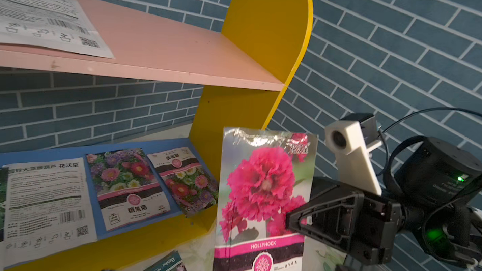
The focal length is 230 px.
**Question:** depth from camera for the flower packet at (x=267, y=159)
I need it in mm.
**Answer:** Depth: 223 millimeters.

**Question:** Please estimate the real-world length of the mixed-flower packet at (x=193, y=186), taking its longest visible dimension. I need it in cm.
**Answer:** Roughly 16.1 centimeters at its longest.

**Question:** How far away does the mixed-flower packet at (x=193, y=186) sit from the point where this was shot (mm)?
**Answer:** The camera is 495 millimeters from the mixed-flower packet at (x=193, y=186).

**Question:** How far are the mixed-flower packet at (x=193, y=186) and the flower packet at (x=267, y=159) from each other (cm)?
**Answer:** approx 30.3 centimeters

